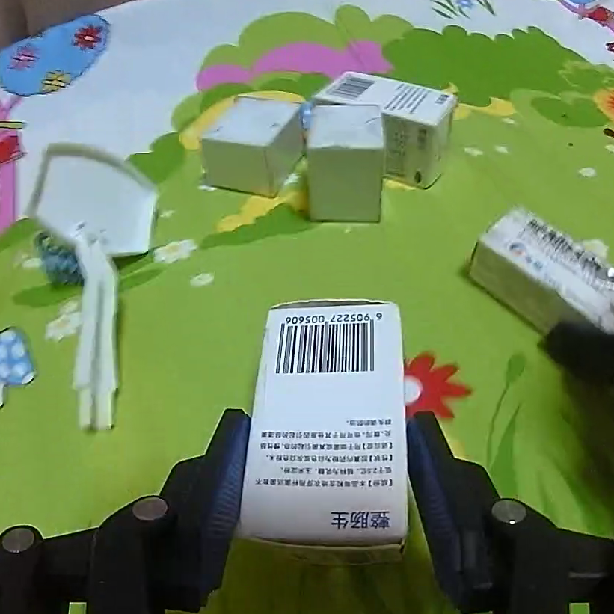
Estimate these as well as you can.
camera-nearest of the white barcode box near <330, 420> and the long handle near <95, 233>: The white barcode box
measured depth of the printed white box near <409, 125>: 21 cm
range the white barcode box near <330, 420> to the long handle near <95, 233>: 14 cm
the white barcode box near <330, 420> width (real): 4 cm
